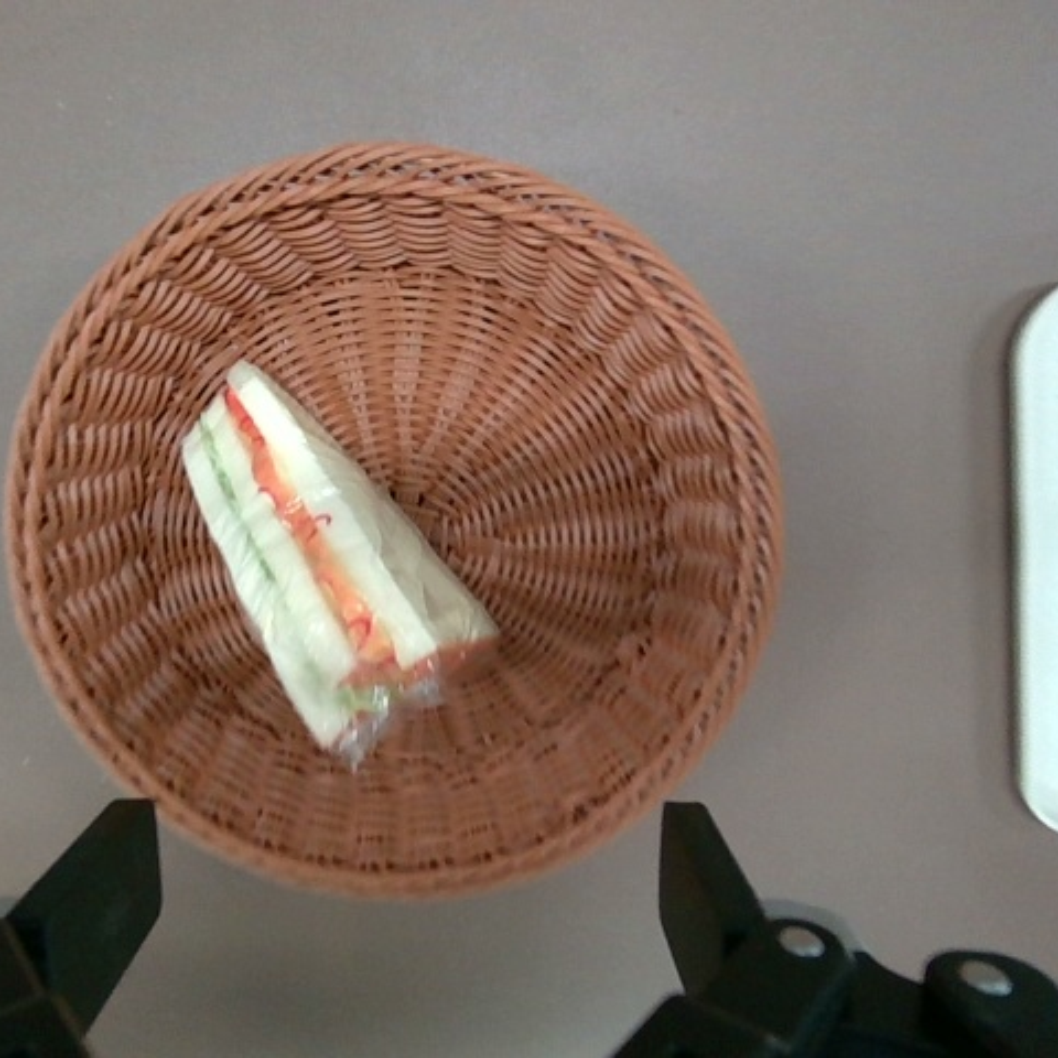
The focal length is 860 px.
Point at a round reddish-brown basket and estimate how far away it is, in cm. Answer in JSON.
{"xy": [651, 441], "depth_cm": 35.1}
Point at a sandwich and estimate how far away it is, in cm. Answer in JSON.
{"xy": [325, 556], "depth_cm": 27.6}
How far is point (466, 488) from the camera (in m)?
0.356
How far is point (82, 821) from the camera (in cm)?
40.3
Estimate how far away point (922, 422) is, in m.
0.371
